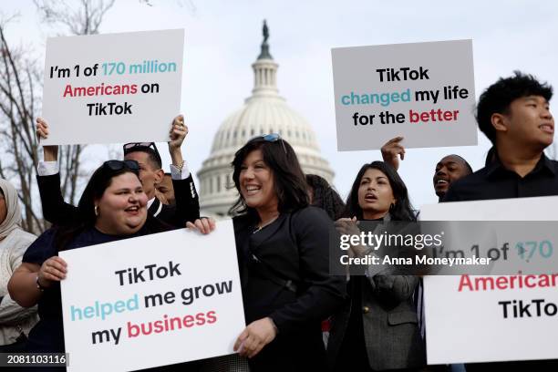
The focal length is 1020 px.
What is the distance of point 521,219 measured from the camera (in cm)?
440

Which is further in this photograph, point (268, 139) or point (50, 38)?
point (50, 38)

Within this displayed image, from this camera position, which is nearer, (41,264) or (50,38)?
(41,264)

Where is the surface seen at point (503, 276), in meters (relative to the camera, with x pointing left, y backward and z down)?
(-0.97, -4.39, 0.39)

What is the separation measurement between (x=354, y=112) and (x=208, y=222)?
2088 millimetres

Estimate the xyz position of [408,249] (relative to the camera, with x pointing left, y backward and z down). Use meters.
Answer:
(-0.59, -4.61, 0.29)

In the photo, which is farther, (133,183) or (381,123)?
(381,123)

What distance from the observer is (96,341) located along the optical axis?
15.7 feet

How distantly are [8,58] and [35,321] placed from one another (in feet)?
26.6

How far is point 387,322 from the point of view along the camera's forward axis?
5250mm

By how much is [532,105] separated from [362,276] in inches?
51.4

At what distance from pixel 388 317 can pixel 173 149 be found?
1.48 meters

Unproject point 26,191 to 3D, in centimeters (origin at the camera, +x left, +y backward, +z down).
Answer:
(350, -1411, 7)

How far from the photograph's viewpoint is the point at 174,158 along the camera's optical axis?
553 cm

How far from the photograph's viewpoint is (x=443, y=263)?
443cm

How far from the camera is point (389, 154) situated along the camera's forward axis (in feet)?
21.2

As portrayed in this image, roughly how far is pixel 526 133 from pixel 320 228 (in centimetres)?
104

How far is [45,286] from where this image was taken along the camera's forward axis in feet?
16.0

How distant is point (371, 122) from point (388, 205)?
40.1 inches

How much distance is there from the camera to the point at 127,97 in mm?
5910

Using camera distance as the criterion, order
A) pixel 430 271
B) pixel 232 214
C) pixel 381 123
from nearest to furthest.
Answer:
pixel 430 271
pixel 232 214
pixel 381 123

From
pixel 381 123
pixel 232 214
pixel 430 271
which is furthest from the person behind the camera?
pixel 381 123

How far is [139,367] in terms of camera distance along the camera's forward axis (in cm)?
472
